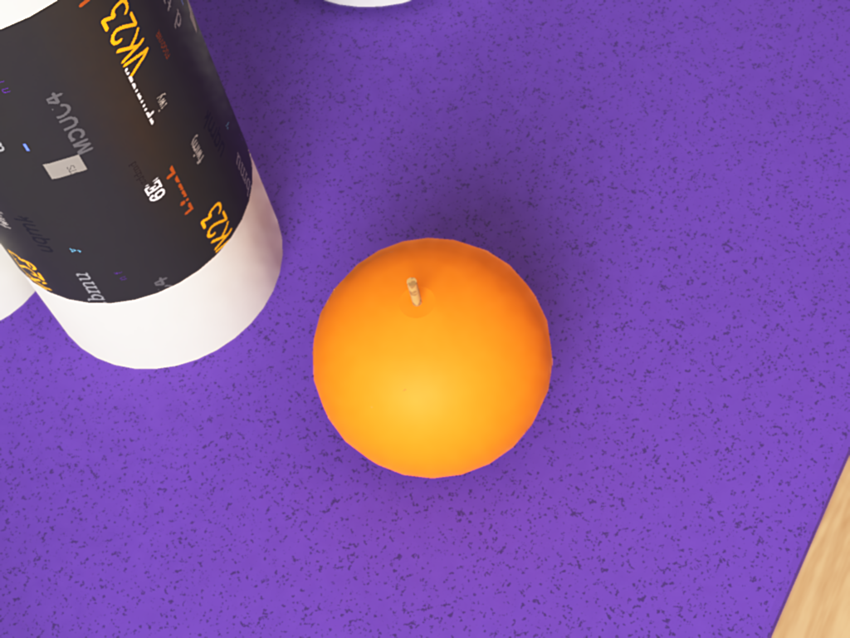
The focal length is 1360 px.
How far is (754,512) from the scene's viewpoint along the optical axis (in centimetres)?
37.0

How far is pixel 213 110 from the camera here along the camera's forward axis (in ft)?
1.19

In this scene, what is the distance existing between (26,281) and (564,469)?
0.594 feet

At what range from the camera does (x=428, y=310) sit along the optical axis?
1.133 feet

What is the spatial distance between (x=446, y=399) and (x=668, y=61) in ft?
0.55

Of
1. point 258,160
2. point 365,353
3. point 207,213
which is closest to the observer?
point 365,353

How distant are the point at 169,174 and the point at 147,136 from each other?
17mm

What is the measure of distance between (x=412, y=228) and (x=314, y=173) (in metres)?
0.04

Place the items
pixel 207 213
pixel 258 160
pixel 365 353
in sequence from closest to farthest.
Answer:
1. pixel 365 353
2. pixel 207 213
3. pixel 258 160

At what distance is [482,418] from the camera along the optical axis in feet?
1.14

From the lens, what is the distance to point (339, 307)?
1.171 ft

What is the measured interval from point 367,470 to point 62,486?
0.299ft

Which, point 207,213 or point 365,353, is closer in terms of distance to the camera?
point 365,353

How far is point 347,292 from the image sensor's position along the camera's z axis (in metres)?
0.36

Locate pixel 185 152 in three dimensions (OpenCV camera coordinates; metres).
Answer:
(-0.062, -0.043, 0.352)

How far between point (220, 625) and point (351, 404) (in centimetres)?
7.6

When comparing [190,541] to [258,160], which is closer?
[190,541]

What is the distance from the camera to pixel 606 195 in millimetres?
427

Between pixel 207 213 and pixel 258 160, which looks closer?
pixel 207 213

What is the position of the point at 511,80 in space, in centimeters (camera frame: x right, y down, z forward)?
(2.9, -7.9, 45.5)

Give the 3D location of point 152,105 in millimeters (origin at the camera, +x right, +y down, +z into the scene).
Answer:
(-66, -52, 332)

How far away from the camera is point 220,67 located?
1.558ft

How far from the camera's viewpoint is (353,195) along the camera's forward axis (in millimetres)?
440
